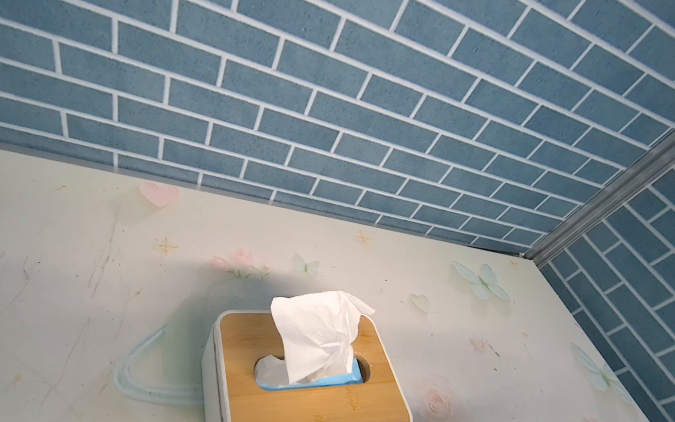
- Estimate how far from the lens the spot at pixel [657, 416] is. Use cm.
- 64.1 centimeters or so.
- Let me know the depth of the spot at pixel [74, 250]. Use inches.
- The depth is 13.1 inches.
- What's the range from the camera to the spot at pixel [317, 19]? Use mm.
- 433 millimeters from the camera.
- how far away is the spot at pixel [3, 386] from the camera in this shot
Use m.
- I'd say 0.221 meters.
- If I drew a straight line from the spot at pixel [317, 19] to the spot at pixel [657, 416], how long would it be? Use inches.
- Around 32.1 inches.
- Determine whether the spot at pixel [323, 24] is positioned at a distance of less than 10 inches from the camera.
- no
